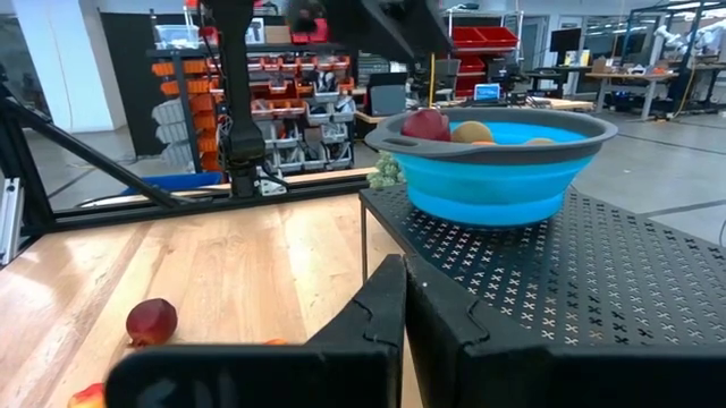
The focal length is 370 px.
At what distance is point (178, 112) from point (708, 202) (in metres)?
3.953

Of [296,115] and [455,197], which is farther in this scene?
[296,115]

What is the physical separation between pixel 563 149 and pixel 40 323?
0.573 metres

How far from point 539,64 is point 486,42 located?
1.150 meters

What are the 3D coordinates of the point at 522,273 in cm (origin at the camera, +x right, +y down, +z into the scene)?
(10.8, 4.7, 25.1)

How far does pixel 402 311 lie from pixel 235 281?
0.473 metres

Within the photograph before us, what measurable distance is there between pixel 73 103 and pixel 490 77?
15.017 feet

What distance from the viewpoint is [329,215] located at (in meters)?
0.702

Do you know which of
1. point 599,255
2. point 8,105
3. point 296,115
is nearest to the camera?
point 599,255

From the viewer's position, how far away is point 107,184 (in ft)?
10.689

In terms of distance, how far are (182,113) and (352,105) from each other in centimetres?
120.0

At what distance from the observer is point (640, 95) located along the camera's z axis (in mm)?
5370

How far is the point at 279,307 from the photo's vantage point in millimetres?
443

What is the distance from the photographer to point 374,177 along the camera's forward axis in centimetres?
61.2

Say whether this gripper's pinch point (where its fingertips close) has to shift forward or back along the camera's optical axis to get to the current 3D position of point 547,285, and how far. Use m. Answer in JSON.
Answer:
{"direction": "forward", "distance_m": 0.130}

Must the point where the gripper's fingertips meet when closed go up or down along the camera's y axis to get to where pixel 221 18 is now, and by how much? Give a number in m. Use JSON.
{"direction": "up", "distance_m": 0.320}

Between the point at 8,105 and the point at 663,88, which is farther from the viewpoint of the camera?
the point at 663,88

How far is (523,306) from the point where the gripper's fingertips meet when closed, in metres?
0.145

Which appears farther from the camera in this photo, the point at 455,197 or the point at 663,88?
the point at 663,88

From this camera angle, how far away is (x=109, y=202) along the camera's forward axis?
0.753 m

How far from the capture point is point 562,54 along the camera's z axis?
487.6 centimetres

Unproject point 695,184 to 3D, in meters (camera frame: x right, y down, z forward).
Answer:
(2.846, -0.187, 3.117)

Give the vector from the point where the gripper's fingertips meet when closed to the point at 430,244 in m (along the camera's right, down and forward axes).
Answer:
(0.043, 0.012, 0.187)

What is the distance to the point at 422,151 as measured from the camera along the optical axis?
0.830ft

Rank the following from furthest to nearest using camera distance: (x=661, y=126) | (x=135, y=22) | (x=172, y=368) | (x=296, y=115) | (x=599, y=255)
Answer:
(x=661, y=126)
(x=135, y=22)
(x=296, y=115)
(x=599, y=255)
(x=172, y=368)

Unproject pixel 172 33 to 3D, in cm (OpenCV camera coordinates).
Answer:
(-135.1, -121.9, 256.8)

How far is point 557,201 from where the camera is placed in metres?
0.308
